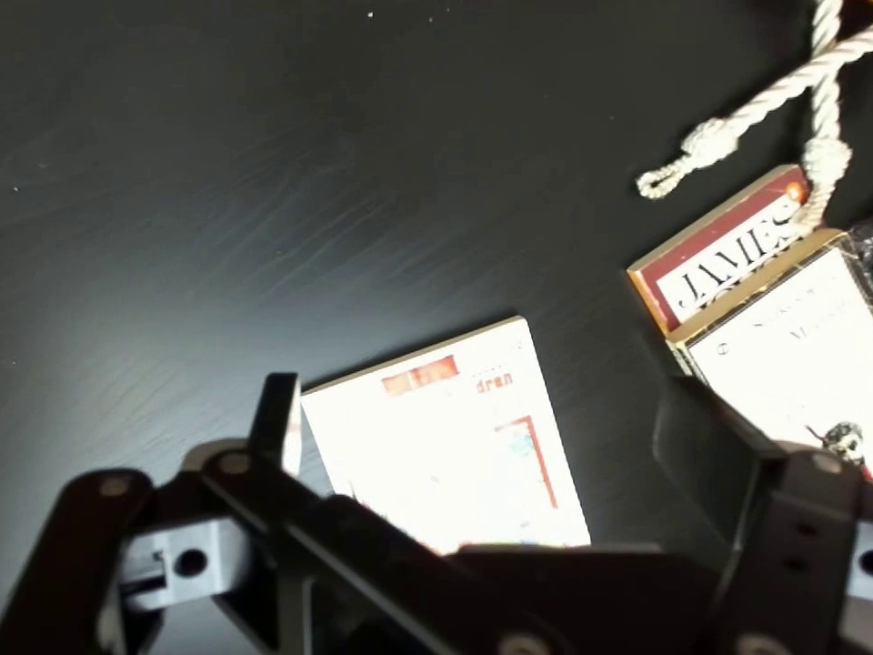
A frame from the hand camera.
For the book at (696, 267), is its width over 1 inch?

Yes

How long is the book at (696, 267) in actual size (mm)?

109 millimeters

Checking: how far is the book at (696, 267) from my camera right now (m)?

0.376 meters

